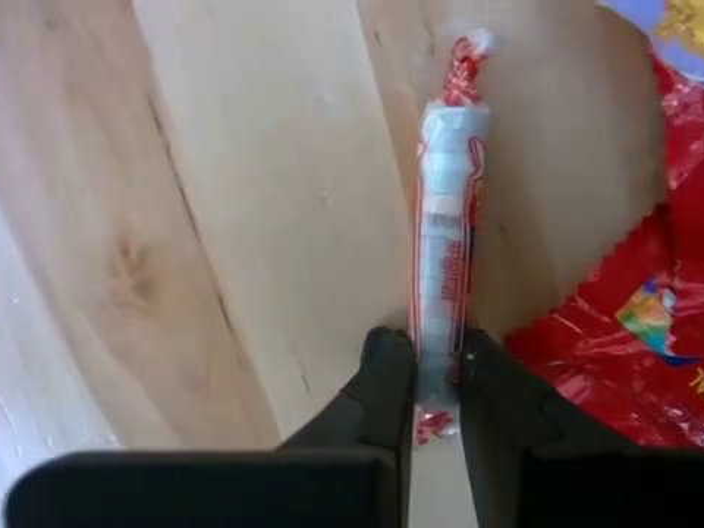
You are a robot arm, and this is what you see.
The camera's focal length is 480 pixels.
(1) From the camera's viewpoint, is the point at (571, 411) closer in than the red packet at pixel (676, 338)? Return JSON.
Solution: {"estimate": true}
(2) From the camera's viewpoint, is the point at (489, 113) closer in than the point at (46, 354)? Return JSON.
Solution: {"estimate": true}
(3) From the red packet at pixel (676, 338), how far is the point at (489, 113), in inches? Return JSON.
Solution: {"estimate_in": 2}
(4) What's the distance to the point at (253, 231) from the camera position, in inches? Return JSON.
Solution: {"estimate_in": 4}
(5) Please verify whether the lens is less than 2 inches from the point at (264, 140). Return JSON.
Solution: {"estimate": false}
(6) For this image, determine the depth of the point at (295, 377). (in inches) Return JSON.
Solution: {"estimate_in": 4}
